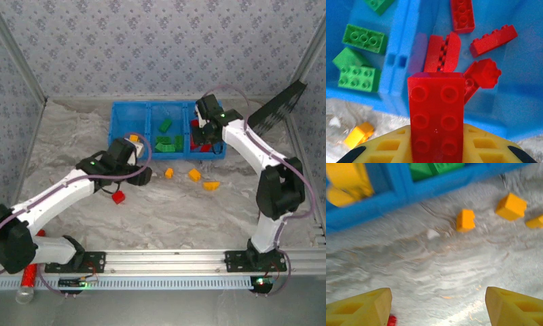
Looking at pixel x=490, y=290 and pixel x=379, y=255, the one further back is pixel x=379, y=255.
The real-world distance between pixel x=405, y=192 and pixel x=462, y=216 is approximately 3.9in.
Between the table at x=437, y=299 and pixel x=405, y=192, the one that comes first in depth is pixel x=405, y=192.
